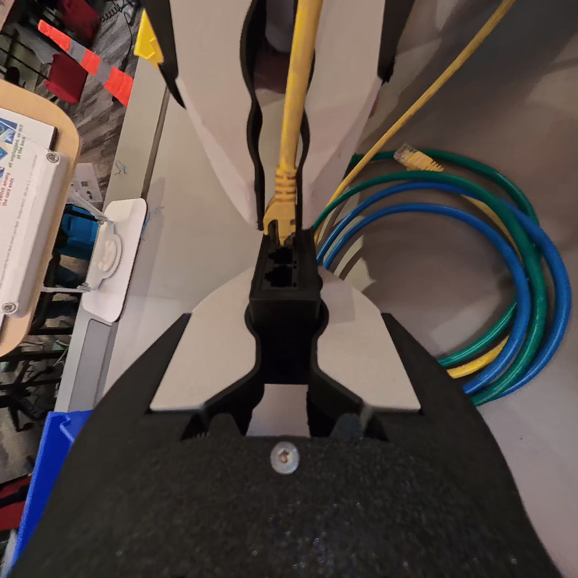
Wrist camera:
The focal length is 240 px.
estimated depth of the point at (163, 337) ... 8.3 cm
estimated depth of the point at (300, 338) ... 8.7 cm
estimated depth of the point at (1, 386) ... 132.2 cm
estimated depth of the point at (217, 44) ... 7.7 cm
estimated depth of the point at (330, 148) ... 8.6 cm
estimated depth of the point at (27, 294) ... 30.4 cm
